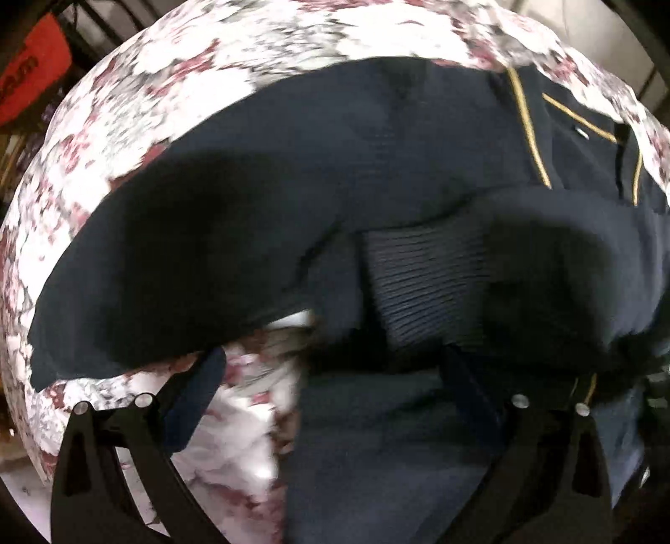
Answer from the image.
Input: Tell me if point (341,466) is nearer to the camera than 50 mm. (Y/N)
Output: N
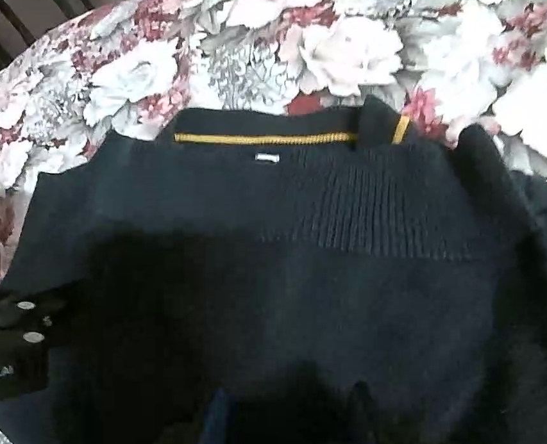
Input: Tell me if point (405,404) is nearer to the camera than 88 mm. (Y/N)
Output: N
